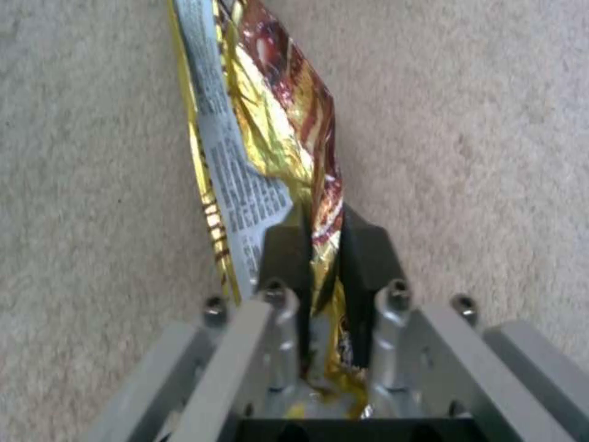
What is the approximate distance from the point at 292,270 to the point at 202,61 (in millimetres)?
87

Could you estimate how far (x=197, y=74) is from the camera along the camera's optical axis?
136 mm

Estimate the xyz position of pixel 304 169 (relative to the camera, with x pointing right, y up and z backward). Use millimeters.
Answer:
(3, 16, -123)

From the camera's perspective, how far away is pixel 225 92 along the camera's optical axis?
0.438ft

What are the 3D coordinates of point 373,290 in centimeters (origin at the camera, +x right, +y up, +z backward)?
(2.3, -1.5, -8.9)

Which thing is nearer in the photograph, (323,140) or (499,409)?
(499,409)

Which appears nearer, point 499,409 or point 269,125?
point 499,409

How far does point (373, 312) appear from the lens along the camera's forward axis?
0.291ft

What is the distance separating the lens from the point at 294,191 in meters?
0.127

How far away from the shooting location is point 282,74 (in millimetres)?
123

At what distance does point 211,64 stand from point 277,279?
85mm

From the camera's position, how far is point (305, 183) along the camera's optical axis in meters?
0.123

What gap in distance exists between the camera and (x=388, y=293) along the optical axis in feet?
0.286

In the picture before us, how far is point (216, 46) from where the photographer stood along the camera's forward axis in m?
0.132

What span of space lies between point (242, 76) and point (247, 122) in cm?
1.5

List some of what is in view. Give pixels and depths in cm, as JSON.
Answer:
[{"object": "snack bag", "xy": [269, 141], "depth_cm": 12.7}]

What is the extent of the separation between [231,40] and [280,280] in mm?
84
